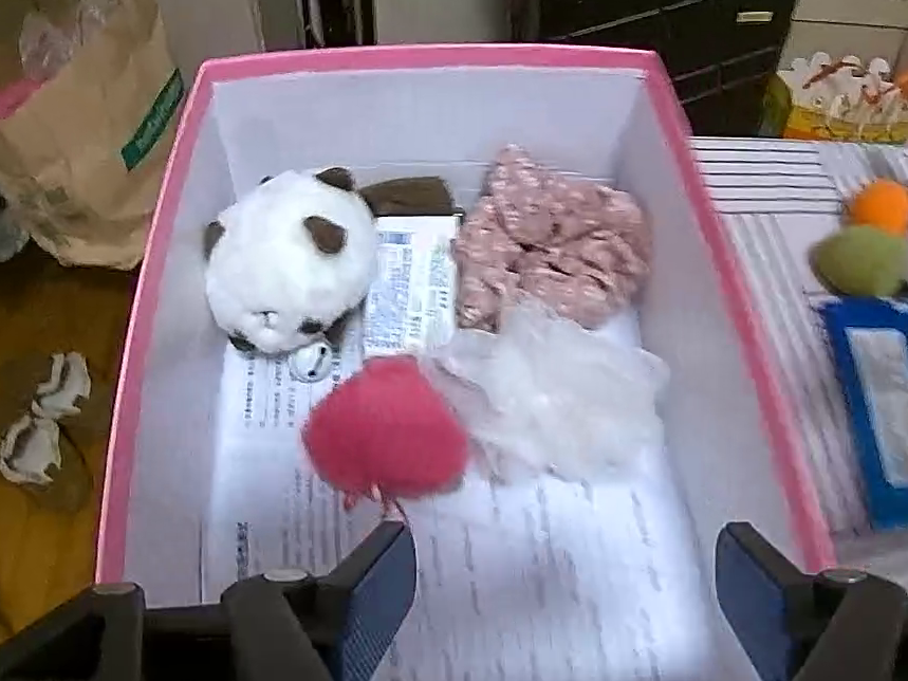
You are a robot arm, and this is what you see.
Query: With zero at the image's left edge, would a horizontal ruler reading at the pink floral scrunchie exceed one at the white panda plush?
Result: Yes
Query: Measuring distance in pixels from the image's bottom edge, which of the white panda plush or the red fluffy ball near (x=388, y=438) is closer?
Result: The red fluffy ball
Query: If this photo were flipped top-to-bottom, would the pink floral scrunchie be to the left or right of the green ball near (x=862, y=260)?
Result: Left
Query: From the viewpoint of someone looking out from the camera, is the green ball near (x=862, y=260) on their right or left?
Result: Right
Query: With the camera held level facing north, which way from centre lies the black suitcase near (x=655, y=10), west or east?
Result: East
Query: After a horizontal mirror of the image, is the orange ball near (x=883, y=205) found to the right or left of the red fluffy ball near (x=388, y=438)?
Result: Left
